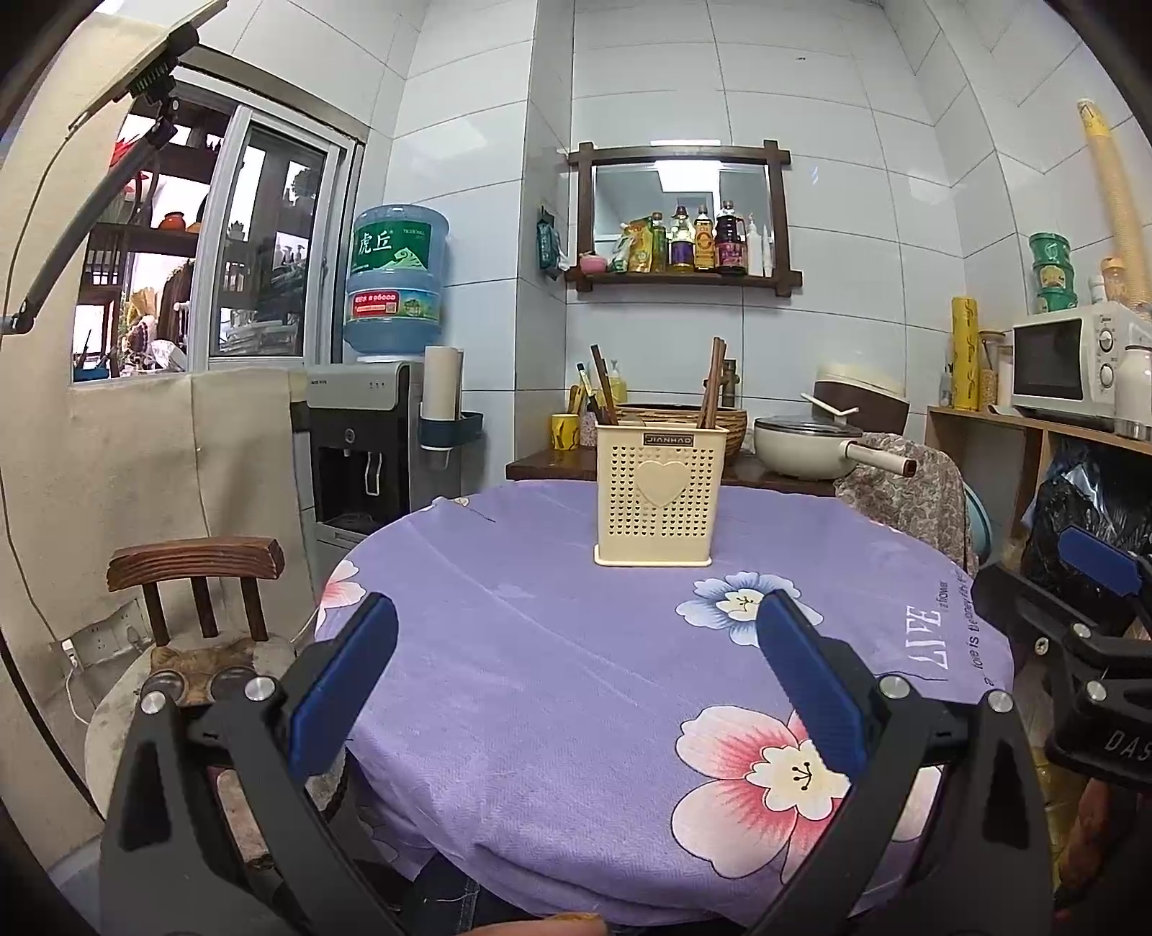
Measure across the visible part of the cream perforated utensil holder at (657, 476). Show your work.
Real span: about 12.9 cm
Edge pixels: (598, 493), (716, 496)
Span in the image = sqrt((716 - 598)^2 + (496 - 493)^2) = 118 px
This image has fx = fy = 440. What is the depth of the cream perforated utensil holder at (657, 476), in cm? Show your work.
Distance from the camera = focal length * real span / span in the image = 440 * 12.9 / 118 = 48.1 cm
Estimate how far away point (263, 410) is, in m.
0.864
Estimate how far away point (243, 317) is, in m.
0.836
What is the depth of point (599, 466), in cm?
46.0
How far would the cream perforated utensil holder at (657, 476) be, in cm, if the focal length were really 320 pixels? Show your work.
Distance from the camera = focal length * real span / span in the image = 320 * 12.9 / 118 = 35.0 cm
